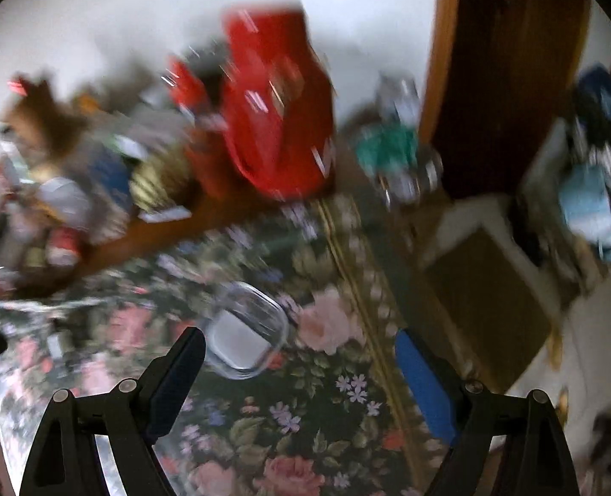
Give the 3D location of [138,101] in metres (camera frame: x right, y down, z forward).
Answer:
(-0.360, -0.327, 0.422)

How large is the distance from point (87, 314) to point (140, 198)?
0.559 feet

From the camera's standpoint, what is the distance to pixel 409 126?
56.4 centimetres

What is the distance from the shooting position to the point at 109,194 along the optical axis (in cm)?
28.1

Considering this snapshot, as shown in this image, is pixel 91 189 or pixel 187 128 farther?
pixel 187 128

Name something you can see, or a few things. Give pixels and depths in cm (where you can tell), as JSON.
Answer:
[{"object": "clear plastic container", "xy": [246, 337]}, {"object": "cardboard box", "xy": [485, 300], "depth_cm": 47.1}, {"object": "cloth", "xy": [306, 428], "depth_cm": 17.6}]

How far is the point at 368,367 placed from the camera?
19.9 centimetres

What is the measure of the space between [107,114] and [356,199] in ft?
1.405

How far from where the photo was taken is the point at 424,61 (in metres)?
0.502

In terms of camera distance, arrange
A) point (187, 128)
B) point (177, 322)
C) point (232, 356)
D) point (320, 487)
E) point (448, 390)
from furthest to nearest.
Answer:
point (187, 128)
point (177, 322)
point (232, 356)
point (320, 487)
point (448, 390)

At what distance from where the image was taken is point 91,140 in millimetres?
217

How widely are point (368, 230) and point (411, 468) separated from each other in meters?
0.233

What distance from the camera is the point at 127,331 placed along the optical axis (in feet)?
0.762

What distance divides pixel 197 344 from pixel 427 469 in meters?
0.210

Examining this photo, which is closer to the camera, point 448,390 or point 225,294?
point 448,390

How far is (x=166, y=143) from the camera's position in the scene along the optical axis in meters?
0.329

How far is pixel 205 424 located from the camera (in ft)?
0.593

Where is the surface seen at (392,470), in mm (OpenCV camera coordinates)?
(73, 178, 147)
